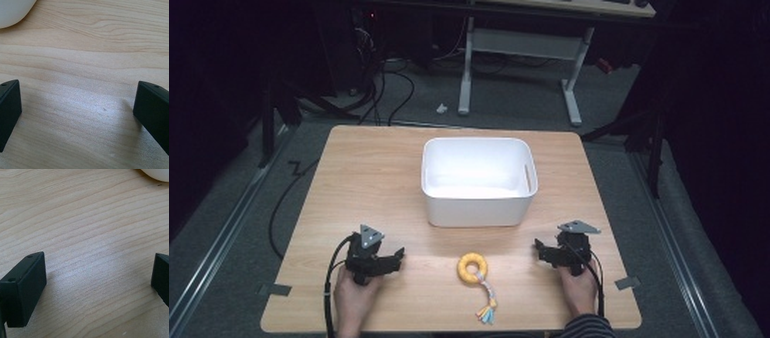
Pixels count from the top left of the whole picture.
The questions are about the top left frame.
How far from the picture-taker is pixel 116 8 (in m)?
0.16

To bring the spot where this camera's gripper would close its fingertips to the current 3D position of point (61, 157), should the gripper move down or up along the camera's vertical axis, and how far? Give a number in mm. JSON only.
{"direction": "down", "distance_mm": 36}

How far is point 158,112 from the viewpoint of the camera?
0.08m

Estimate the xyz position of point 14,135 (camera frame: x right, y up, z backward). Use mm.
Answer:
(-44, -32, -90)

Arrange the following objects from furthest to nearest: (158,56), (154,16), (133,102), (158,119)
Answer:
(154,16)
(158,56)
(133,102)
(158,119)

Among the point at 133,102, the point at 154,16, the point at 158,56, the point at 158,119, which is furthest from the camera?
the point at 154,16

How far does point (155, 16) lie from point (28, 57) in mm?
127

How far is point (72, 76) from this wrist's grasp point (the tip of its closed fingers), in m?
0.01

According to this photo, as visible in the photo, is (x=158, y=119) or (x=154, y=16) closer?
(x=158, y=119)

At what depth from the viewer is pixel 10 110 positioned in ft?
0.24

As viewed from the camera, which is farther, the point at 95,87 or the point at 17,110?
the point at 95,87

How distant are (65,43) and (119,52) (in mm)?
46

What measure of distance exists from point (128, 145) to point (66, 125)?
0.130 ft

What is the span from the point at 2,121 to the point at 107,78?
78 mm

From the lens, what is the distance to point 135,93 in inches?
4.55

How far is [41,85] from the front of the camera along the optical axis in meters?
0.11

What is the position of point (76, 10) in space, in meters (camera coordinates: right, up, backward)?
(-0.008, 0.072, -0.149)

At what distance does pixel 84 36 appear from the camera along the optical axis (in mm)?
134

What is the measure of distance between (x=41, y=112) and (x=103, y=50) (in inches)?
2.80

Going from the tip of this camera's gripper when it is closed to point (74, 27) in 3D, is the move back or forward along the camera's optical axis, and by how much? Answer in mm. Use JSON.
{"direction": "forward", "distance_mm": 25}

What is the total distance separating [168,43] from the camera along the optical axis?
0.466 feet

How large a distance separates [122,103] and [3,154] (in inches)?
3.25

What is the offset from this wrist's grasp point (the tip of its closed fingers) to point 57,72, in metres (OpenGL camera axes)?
(-0.015, 0.015, -0.002)

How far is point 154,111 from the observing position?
0.261 ft

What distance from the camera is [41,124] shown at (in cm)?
9.6

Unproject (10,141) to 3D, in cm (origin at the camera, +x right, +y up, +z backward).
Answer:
(-4.5, -3.5, -8.9)

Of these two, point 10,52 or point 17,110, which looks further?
point 10,52
